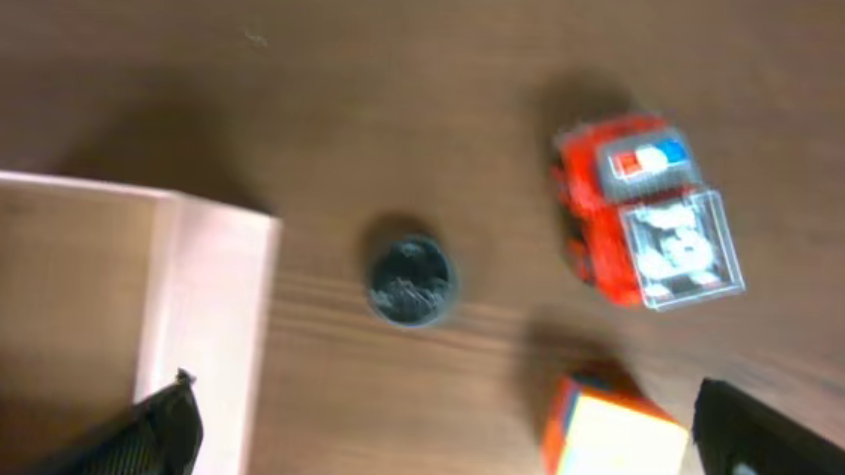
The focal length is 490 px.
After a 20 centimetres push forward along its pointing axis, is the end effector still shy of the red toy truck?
No.
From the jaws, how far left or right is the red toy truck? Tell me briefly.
Best guess: 9.3 centimetres to the right.
